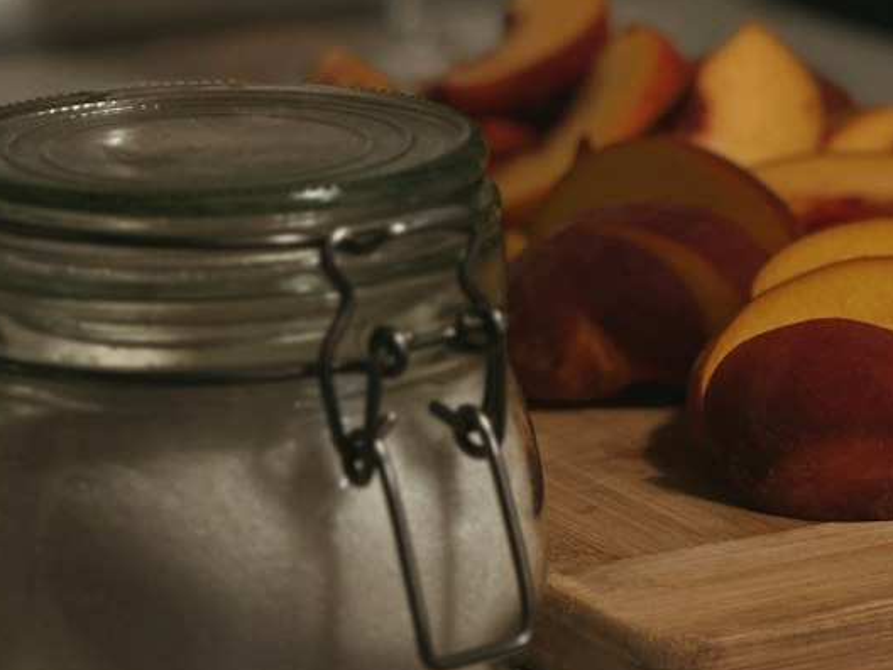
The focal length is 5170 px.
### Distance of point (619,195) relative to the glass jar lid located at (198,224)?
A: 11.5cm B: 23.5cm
B

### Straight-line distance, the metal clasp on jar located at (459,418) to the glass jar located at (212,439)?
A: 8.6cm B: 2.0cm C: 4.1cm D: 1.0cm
C

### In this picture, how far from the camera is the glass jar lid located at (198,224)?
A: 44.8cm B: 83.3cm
B

